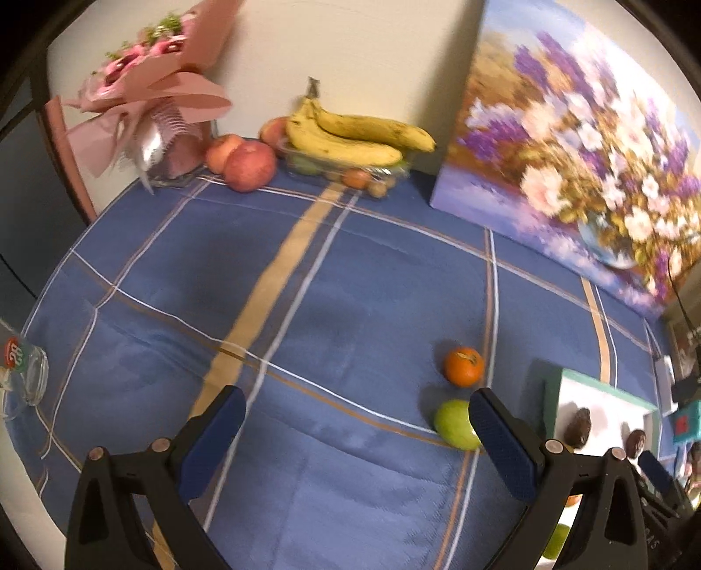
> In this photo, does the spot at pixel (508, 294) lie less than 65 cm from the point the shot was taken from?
Yes
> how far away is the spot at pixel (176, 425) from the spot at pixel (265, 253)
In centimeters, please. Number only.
19.9
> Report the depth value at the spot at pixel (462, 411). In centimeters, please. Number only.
18.6
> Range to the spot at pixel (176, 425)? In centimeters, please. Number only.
17.9
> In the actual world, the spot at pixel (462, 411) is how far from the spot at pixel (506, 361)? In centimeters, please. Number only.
9.8
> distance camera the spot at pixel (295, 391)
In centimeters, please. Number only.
21.1
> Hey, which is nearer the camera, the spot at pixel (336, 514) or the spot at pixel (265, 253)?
spot at pixel (336, 514)
